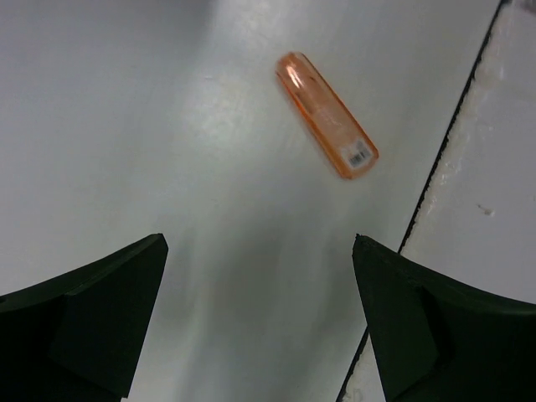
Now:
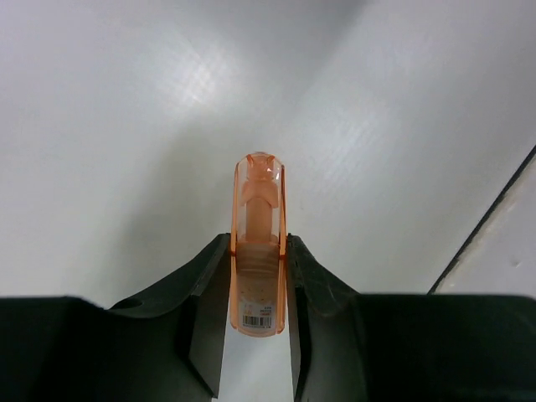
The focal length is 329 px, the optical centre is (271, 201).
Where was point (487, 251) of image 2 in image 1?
[448, 206]
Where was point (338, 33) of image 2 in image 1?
[203, 29]
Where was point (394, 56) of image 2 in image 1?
[268, 33]
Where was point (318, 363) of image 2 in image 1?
on the gripper
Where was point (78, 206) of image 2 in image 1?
[17, 245]
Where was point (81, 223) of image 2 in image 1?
[23, 259]
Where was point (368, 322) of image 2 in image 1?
on the gripper
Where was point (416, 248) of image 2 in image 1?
[360, 219]
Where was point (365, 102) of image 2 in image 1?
[251, 85]
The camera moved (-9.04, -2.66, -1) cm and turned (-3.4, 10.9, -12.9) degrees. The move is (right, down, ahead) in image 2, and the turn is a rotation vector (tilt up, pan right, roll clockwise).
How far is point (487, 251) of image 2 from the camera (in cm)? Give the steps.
In image 1: (448, 206)
Lens distortion: small
With the camera's turn undone = (448, 206) rotated by (3.4, -10.9, 12.9) degrees = (371, 217)
Disparity in x = 371 - 487 = -116 px
Pixels from centre = 371 - 271 = 100 px
Depth = (focal length * move right - pixels from centre * move ahead) / disparity = (329 * (-9.04) - 100 * (-1)) / (-116) = (-2974.16 - (-100)) / (-116) = -2874.16 / (-116) = 24.8 cm
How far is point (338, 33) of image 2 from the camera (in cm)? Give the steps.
In image 1: (203, 29)
Lens distortion: small
With the camera's turn undone = (203, 29) rotated by (3.4, -10.9, 12.9) degrees = (178, -25)
Disparity in x = 178 - 338 = -160 px
Pixels from centre = 178 - 271 = -93 px
Depth = (focal length * move right - pixels from centre * move ahead) / disparity = (329 * (-9.04) - (-93) * (-1)) / (-160) = (-2974.16 - 93) / (-160) = -3067.16 / (-160) = 19.2 cm
